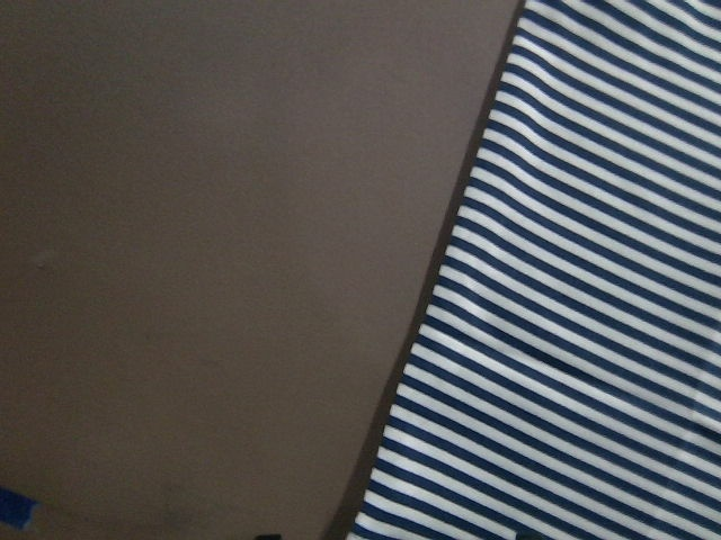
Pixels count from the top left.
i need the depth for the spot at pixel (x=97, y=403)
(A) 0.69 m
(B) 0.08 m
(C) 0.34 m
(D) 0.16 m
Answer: D
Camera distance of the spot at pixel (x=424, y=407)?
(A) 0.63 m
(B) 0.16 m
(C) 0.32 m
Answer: B
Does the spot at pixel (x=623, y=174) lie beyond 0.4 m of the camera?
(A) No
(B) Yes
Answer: A
